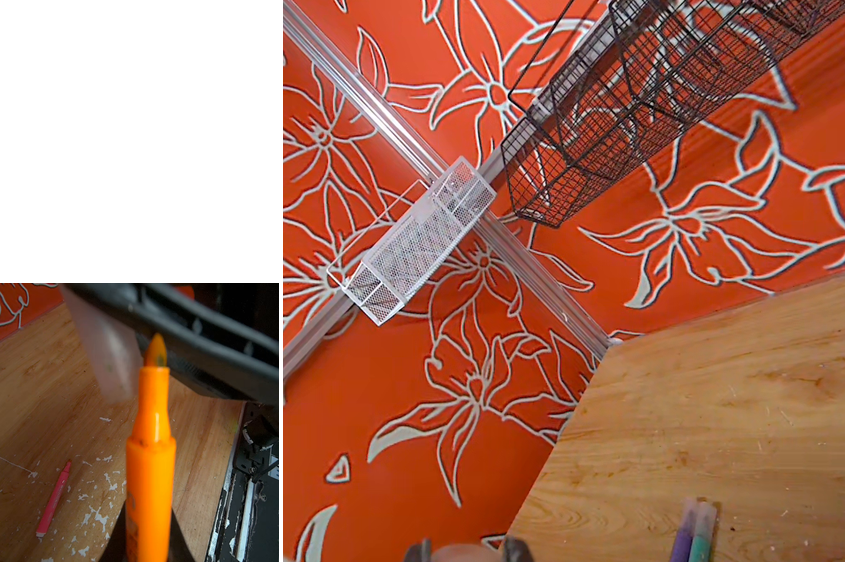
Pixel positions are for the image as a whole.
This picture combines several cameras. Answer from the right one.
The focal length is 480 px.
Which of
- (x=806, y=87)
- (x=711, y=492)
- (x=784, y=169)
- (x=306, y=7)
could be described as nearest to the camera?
(x=711, y=492)

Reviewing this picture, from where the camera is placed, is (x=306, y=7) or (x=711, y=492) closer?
(x=711, y=492)

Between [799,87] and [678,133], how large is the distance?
0.130 metres

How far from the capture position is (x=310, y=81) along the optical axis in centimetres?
81.5

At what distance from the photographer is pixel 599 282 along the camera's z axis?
91.2 centimetres

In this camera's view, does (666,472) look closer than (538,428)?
Yes

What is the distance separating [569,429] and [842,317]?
434mm

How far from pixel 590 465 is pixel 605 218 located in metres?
0.361

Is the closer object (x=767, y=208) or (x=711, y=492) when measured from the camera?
(x=711, y=492)

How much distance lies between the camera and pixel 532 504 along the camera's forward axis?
748 mm

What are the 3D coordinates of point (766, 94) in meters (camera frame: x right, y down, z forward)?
(0.213, -0.192, 0.590)

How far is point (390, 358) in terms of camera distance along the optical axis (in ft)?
2.496

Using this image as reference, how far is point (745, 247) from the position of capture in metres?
0.725

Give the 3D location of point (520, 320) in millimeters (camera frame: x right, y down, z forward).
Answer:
(-93, 72, 932)

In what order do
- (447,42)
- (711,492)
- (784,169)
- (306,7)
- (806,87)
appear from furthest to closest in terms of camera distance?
(306,7)
(447,42)
(784,169)
(806,87)
(711,492)

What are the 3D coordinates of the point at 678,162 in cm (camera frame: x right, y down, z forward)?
(14.5, -14.8, 69.0)

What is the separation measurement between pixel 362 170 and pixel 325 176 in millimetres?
69

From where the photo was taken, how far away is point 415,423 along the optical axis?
2.481 ft

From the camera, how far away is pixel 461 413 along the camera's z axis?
807 mm

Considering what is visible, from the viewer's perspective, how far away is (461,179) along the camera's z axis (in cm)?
77.0

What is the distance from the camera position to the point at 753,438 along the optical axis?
1.796 feet

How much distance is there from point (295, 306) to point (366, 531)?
341 millimetres

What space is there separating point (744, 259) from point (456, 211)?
1.409ft
